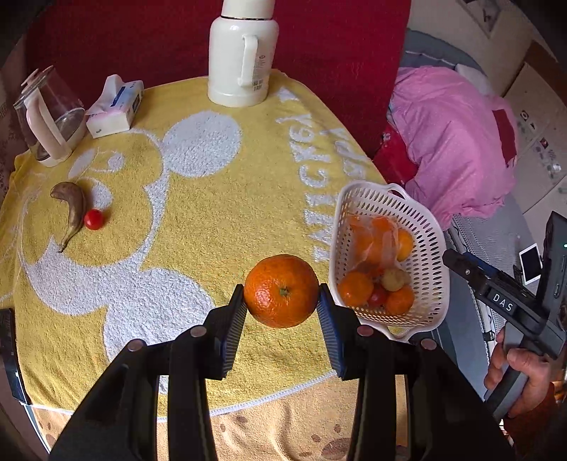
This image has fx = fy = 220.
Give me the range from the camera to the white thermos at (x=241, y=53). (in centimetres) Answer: 26.0
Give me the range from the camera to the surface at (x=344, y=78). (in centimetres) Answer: 78.3
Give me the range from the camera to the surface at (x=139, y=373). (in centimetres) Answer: 5.2
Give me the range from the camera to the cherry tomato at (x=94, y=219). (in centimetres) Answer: 21.0
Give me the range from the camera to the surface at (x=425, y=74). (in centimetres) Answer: 86.4
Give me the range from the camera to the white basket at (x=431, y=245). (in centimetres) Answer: 25.0
